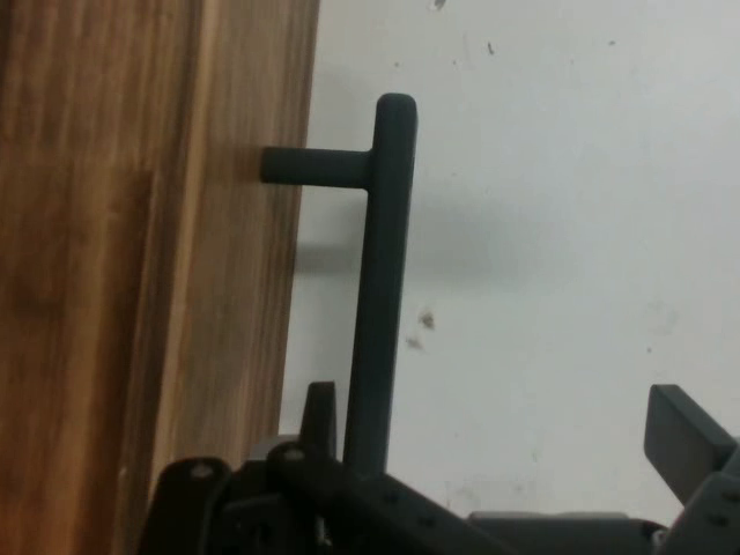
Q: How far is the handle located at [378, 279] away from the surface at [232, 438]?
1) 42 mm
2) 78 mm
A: 2
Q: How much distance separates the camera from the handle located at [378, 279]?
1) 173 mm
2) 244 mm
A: 2
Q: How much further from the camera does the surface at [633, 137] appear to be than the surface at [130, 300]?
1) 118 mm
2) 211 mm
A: 1
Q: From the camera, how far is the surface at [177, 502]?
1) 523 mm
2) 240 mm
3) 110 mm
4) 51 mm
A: 3
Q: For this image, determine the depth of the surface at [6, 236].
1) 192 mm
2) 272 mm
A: 1
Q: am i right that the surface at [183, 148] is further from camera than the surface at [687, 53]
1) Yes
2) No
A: 2
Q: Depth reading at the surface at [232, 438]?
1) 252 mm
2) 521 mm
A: 1
